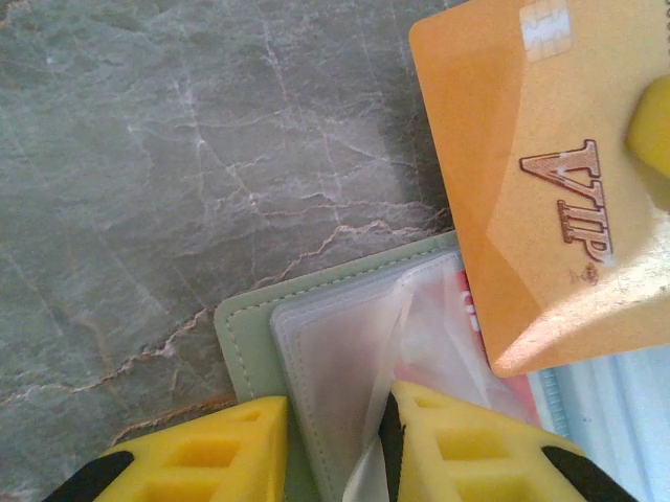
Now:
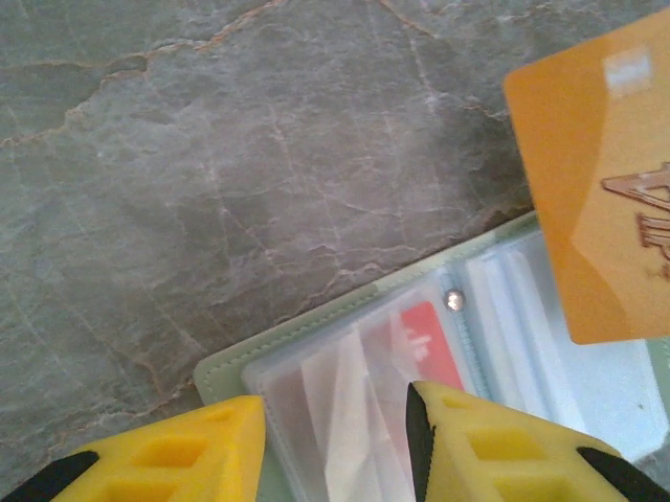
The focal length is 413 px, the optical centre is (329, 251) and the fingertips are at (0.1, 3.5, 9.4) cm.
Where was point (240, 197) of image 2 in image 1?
[221, 126]
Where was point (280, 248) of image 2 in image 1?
[267, 193]
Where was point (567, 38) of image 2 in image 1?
out of view
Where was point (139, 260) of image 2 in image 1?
[93, 195]
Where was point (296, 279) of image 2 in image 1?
[286, 233]
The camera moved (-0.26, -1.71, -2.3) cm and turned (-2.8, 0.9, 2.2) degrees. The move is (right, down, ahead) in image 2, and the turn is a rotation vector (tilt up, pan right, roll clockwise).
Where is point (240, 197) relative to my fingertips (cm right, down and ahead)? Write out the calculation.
In image 1: (221, 126)
Lens distortion: small
Corrected for the turn = (221, 126) rotated by (2.8, -0.9, -2.2) degrees = (207, 108)
Disparity in y = 108 − 197 = -89 px
Pixels from centre = 108 − 251 = -143 px
Depth = (focal length × move down − pixels from centre × move ahead) ÷ disparity = (413 × (-1.71) − (-143) × (-2.3)) ÷ (-89) = (-706.23 − 328.9) ÷ (-89) = -1035.13 ÷ (-89) = 11.6 cm
Right of the camera = (x − centre x) × depth ÷ focal length = (240 − 329) × 11.6 ÷ 413 = -2.5 cm
Down from the camera = (y − centre y) × depth ÷ focal length = (197 − 251) × 11.6 ÷ 413 = -1.5 cm
From the fingertips = (right, down, depth) − fingertips = (-2.5, -1.5, 11.6) − (0.1, 3.5, 9.4) = (-2.6, -5.0, 2.2) cm
Between the fingers? no
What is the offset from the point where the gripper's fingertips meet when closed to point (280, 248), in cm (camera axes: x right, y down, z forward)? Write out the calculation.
In image 1: (267, 193)
Lens distortion: small
Corrected for the turn = (267, 193) rotated by (2.8, -0.9, -2.2) degrees = (257, 175)
Disparity in y = 175 − 248 = -73 px
Pixels from centre = 175 − 251 = -76 px
Depth = (focal length × move down − pixels from centre × move ahead) ÷ disparity = (413 × (-1.71) − (-76) × (-2.3)) ÷ (-73) = (-706.23 − 174.8) ÷ (-73) = -881.03 ÷ (-73) = 12.1 cm
Right of the camera = (x − centre x) × depth ÷ focal length = (280 − 329) × 12.1 ÷ 413 = -1.4 cm
Down from the camera = (y − centre y) × depth ÷ focal length = (248 − 251) × 12.1 ÷ 413 = -0.1 cm
From the fingertips = (right, down, depth) − fingertips = (-1.4, -0.1, 12.1) − (0.1, 3.5, 9.4) = (-1.5, -3.6, 2.7) cm
Between the fingers? no
